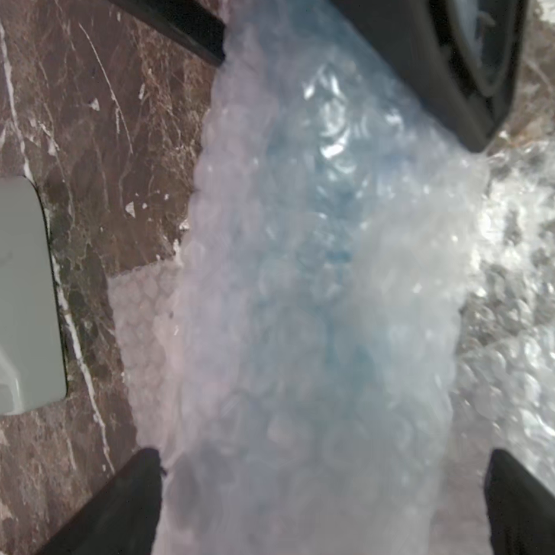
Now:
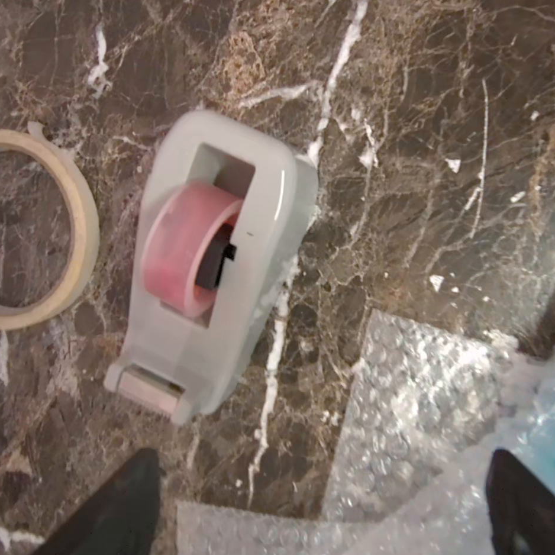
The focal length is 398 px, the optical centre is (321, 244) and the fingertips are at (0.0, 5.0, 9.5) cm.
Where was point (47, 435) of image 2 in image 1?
[7, 482]
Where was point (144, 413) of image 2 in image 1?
[38, 437]
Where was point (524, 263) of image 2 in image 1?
[174, 143]
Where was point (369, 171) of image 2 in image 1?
[57, 157]
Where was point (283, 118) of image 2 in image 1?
[5, 162]
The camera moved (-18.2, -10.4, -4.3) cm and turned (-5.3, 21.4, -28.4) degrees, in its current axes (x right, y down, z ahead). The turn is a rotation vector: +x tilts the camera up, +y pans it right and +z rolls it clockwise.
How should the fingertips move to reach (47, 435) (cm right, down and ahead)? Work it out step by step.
Match in image 1: (7, 482)
Lens distortion: small
Corrected for the turn = (7, 482) rotated by (5.3, -21.4, 28.4) degrees = (-469, 241)
Parallax in x = -469 - 47 = -516 px
Pixels from centre = -469 - 321 = -790 px
Depth = (focal length · move right - pixels from centre · move ahead) / parallax = (398 · (-18.2) - (-790) · (-4.3)) / (-516) = (-7243.6 - 3397) / (-516) = -10640.6 / (-516) = 20.6 cm
Right of the camera ≈ -14.2 cm
Down from the camera ≈ 9.2 cm
From the fingertips = (right, down, depth) - fingertips = (-14.2, 9.2, 20.6) - (0.0, 5.0, 9.5) = (-14.2, 4.2, 11.1) cm
Between the fingers? no
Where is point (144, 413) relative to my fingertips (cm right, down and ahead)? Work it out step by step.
Match in image 1: (38, 437)
Lens distortion: small
Corrected for the turn = (38, 437) rotated by (5.3, -21.4, 28.4) degrees = (-363, 203)
Parallax in x = -363 - 144 = -507 px
Pixels from centre = -363 - 321 = -684 px
Depth = (focal length · move right - pixels from centre · move ahead) / parallax = (398 · (-18.2) - (-684) · (-4.3)) / (-507) = (-7243.6 - 2941.2) / (-507) = -10184.8 / (-507) = 20.1 cm
Right of the camera ≈ -8.9 cm
Down from the camera ≈ 8.0 cm
From the fingertips = (right, down, depth) - fingertips = (-8.9, 8.0, 20.1) - (0.0, 5.0, 9.5) = (-8.9, 3.0, 10.6) cm
Between the fingers? no
